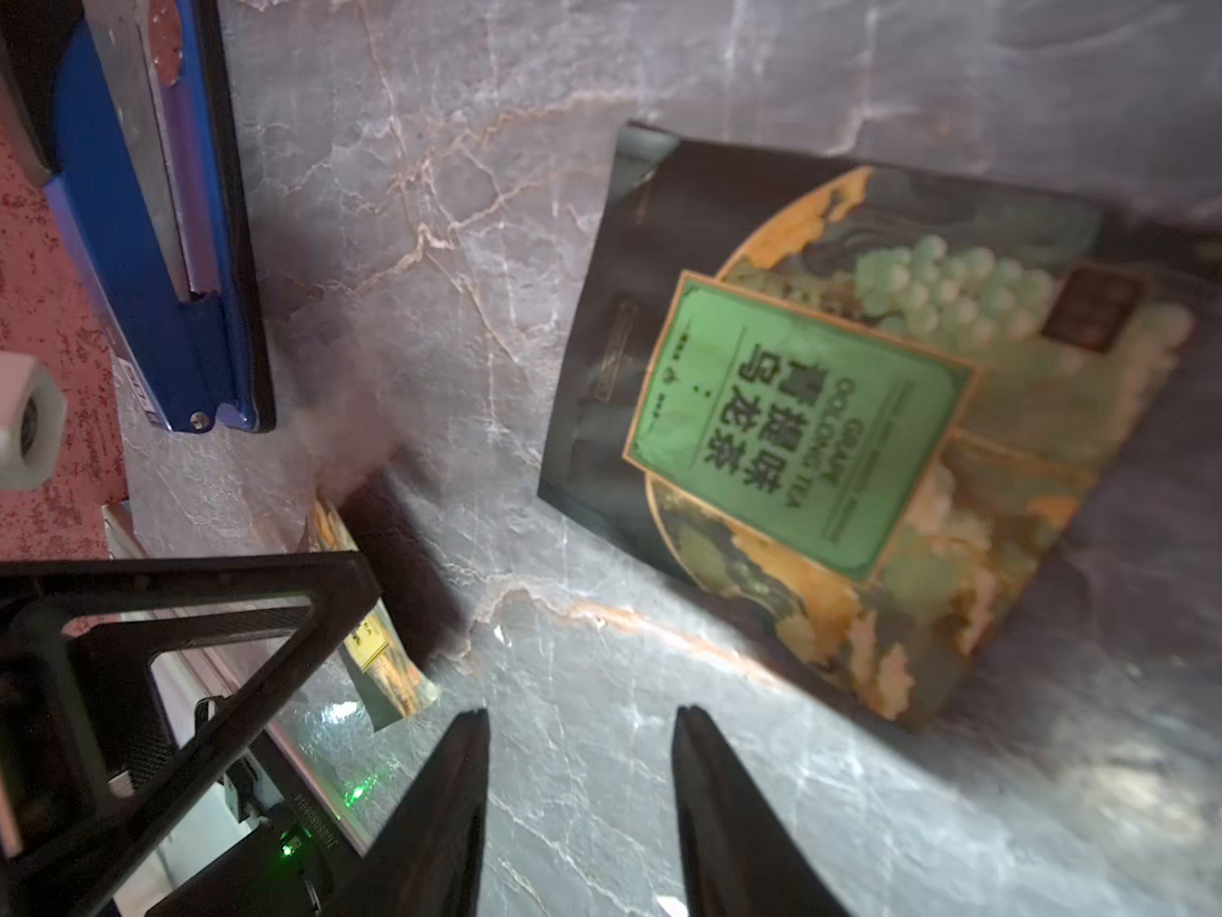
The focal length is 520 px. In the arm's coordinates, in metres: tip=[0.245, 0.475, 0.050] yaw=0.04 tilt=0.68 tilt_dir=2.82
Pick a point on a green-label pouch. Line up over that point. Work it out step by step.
Green-label pouch: pixel (842, 419)
Where the gripper would land: (665, 650)
Offset right in the picture ≈ 0.033 m
Offset up in the picture ≈ 0.056 m
Picture right, in the arm's axes = (cos(yaw), sin(yaw)) = (cos(0.04), sin(0.04)) = (0.999, 0.040)
Picture up, in the arm's axes = (-sin(yaw), cos(yaw)) = (-0.040, 0.999)
Move = offset right × picture right + offset up × picture up = 0.033 × (0.999, 0.040) + 0.056 × (-0.040, 0.999) = (0.031, 0.057) m
New position = tip + move = (0.245, 0.475) + (0.031, 0.057) = (0.276, 0.532) m
Distance to move = √(0.031² + 0.057²) = 0.065 m
Already lined up (within 0.02 m)? 0.065 ≥ 0.02, so no
